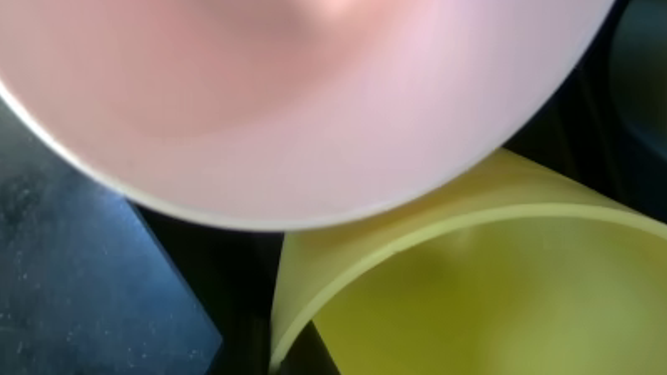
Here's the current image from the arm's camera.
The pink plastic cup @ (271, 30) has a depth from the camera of 0.132 m.
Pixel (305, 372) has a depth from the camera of 0.079 m.
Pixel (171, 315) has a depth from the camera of 0.170 m.
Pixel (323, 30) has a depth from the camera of 0.133 m.
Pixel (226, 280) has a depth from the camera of 0.170 m.
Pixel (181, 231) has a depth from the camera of 0.161 m.
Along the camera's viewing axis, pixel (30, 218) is 0.150 m out.
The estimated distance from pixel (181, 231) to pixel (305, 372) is 0.094 m.
